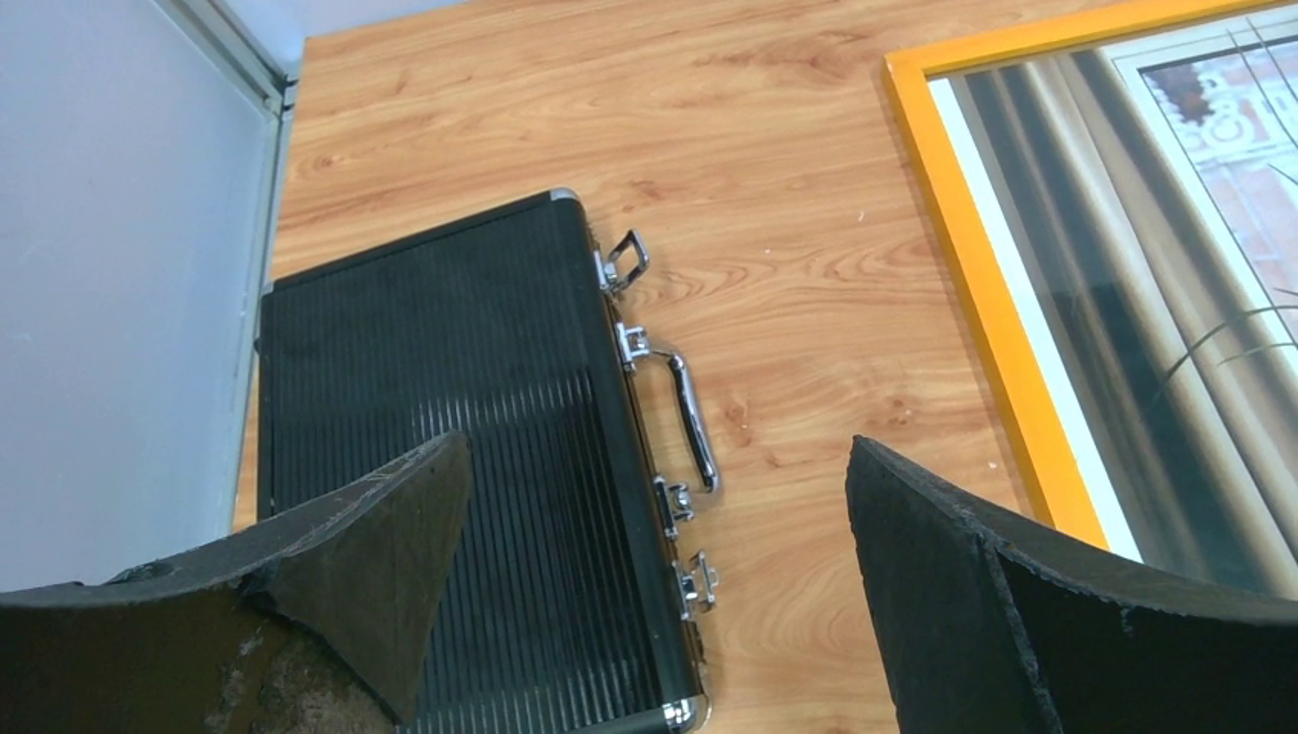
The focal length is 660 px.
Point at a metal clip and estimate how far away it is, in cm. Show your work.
Location: (700, 580)
Edges: (694, 556), (703, 612)
Span in pixels = sqrt((703 - 694)^2 + (612 - 556)^2) = 57 px
Physical span: about 2.5 cm
Distance from the camera = focal length * physical span / span in pixels = 660 * 2.5 / 57 = 28.9 cm
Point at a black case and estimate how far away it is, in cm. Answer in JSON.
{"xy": [452, 332], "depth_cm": 36.4}
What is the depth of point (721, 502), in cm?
36.8
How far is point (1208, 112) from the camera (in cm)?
40.4
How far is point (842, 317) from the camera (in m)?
0.401
